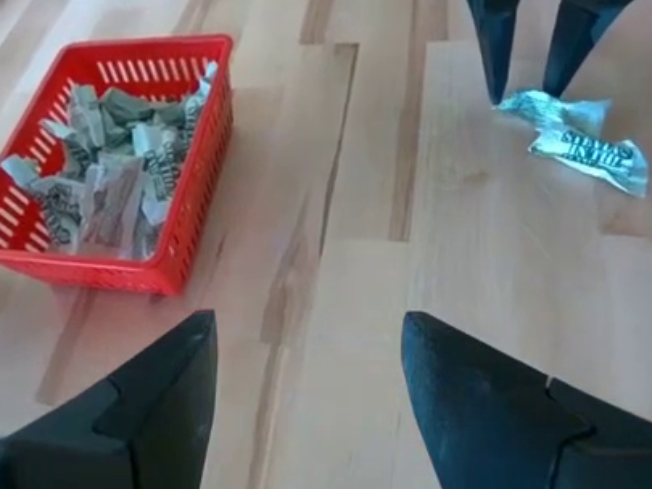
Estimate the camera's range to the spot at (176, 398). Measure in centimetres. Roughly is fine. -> 7
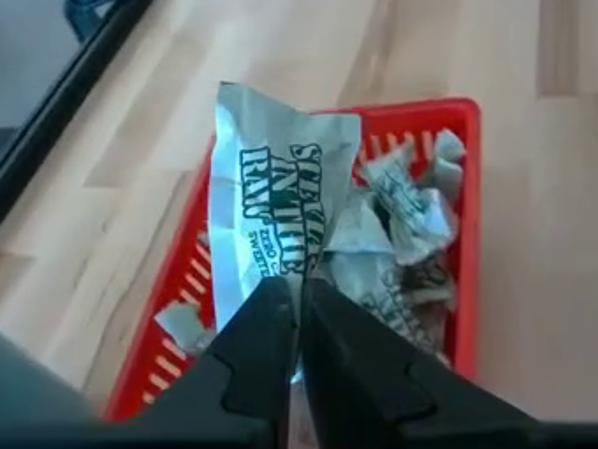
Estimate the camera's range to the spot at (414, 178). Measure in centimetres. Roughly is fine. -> 24
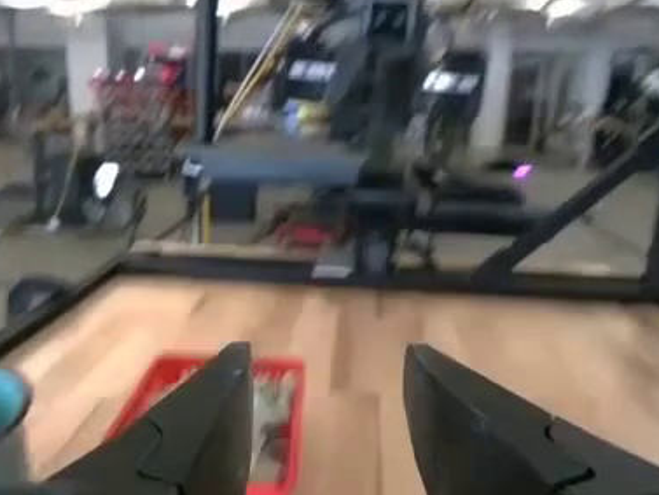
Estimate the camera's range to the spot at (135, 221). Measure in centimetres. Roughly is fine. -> 341
